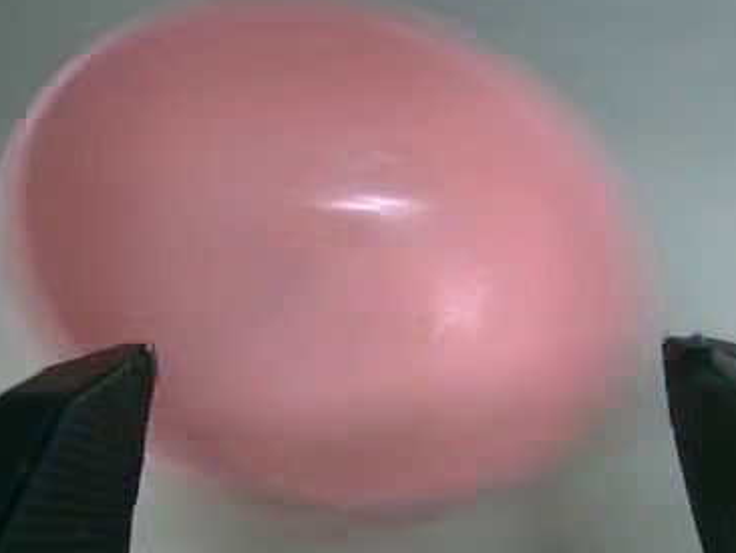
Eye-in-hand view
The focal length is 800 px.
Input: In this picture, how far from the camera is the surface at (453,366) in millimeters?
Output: 208
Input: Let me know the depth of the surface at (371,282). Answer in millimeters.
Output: 223
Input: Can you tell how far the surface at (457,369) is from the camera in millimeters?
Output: 207
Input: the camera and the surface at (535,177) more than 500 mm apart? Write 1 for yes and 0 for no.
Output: 0
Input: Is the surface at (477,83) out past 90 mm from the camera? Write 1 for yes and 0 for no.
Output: 1
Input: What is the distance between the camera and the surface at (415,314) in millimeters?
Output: 220
